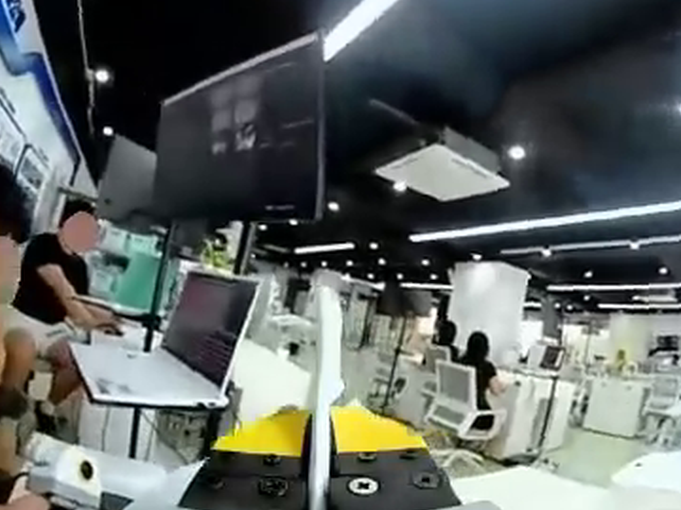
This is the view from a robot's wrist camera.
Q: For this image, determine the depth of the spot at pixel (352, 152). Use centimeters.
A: About 395.3 centimeters.
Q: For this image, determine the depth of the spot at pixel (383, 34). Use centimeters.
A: About 235.3 centimeters.
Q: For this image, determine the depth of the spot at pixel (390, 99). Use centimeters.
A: About 302.3 centimeters.
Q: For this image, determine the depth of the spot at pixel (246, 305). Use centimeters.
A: About 74.9 centimeters.
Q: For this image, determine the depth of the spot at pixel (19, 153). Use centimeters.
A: About 248.2 centimeters.
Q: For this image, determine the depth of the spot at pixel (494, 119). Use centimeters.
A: About 297.2 centimeters.
